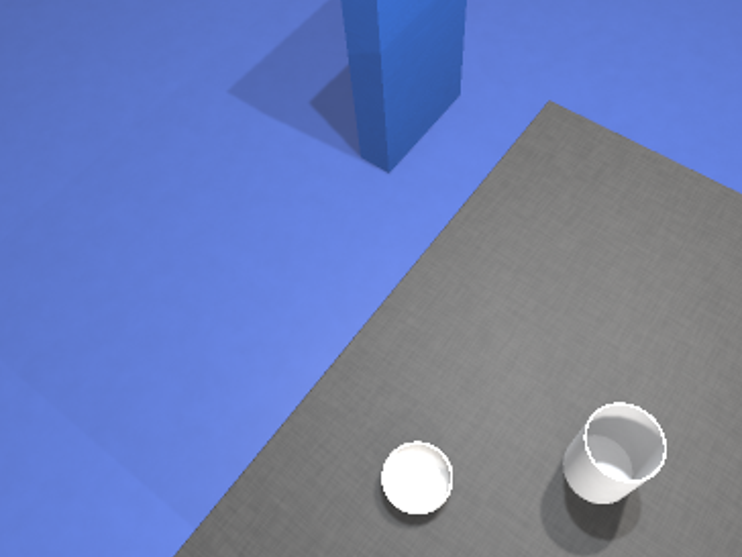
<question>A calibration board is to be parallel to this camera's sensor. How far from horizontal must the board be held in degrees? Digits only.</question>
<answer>29</answer>
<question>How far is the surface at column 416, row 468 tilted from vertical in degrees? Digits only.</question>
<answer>88</answer>
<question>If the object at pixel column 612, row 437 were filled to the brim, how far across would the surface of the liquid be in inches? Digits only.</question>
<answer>3.3</answer>
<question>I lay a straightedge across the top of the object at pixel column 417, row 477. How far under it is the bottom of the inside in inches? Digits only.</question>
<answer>0.8</answer>
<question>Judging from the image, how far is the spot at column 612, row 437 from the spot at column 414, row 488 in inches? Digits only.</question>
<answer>10.3</answer>
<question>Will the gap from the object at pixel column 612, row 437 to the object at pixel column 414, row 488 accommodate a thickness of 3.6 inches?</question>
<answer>Yes.</answer>
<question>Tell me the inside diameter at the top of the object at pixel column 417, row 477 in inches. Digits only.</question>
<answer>3.2</answer>
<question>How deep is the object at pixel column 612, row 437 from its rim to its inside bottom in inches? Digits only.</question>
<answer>4.9</answer>
